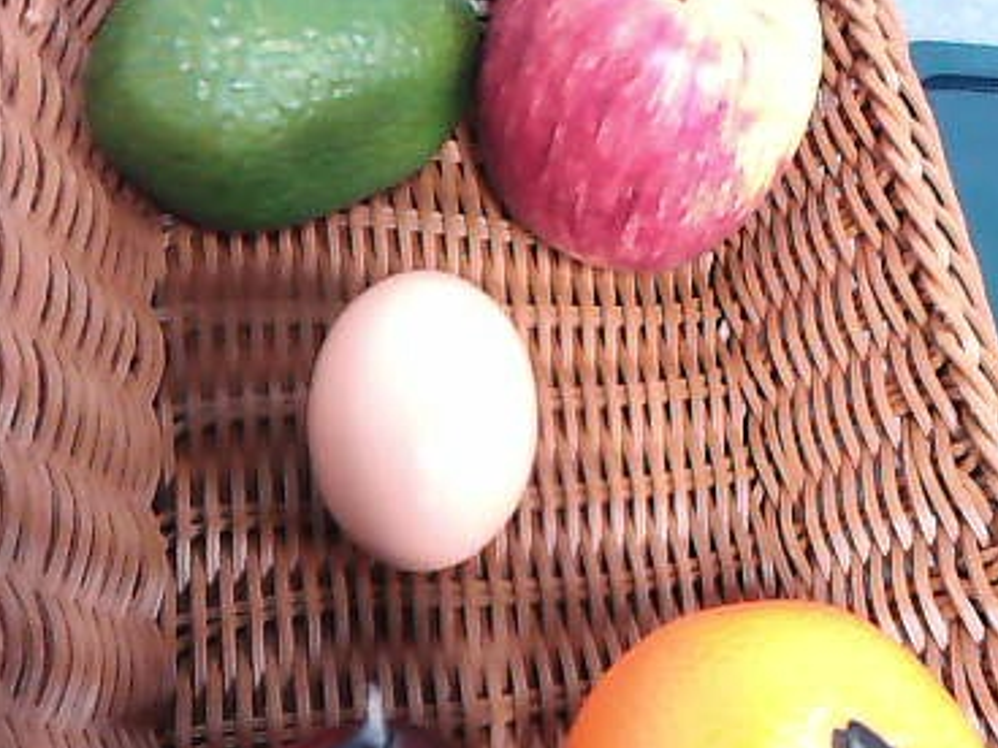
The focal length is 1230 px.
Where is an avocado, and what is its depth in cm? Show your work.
Location: (280, 69)
Edge pixels: (95, 142), (471, 1)
Span in pixels = sqrt((471 - 95)^2 + (142 - 1)^2) = 402 px
Actual span: about 8.1 cm
Distance from the camera = focal length * actual span / span in pixels = 1230 * 8.1 / 402 = 24.8 cm
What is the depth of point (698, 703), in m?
0.201
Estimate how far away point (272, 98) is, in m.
0.231
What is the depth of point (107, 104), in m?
0.231
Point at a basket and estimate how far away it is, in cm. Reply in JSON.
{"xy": [9, 500], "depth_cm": 18.6}
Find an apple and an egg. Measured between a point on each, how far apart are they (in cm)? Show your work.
Apple: at (646, 77), depth: about 23.6 cm
Egg: at (421, 418), depth: about 22.1 cm
Offset in the image plane: about 7.7 cm
Depth offset = 23.6 - 22.1 = 1.5 cm
Distance = sqrt(offset in the image plane^2 + depth offset^2) = sqrt(7.7^2 + 1.5^2) = 7.8 cm
